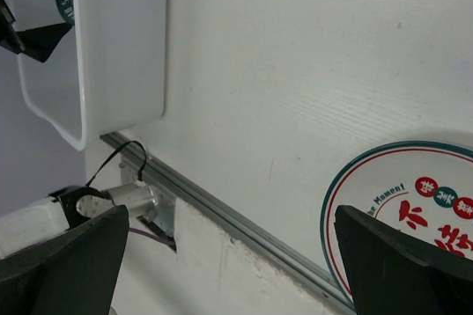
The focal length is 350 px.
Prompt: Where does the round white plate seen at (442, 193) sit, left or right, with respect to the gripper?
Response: Right

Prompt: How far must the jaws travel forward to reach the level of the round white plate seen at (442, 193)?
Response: 0.084 metres

